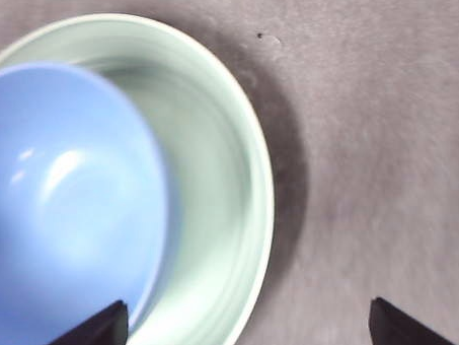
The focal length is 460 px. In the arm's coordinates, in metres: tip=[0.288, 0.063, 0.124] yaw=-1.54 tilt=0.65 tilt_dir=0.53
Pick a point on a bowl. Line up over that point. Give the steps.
Bowl: at (25, 216)
Where the gripper would land: (320, 306)
Error right in the picture: about -0.158 m
Error up in the picture: about 0.046 m
Picture right, in the arm's axes = (cos(yaw), sin(yaw)) = (cos(-1.54), sin(-1.54)) = (0.031, -1.000)
Picture up, in the arm's axes = (-sin(yaw), cos(yaw)) = (1.000, 0.031)
Move = error right * picture right + error up * picture up = -0.158 * (0.031, -1.000) + 0.046 * (1.000, 0.031) = (0.041, 0.159) m
Target = tip + move = (0.288, 0.063) + (0.041, 0.159) = (0.329, 0.222) m
Distance to move = sqrt(0.041^2 + 0.159^2) = 0.164 m
Lined up before moving (within 0.02 m)? 0.164 >= 0.02, so no
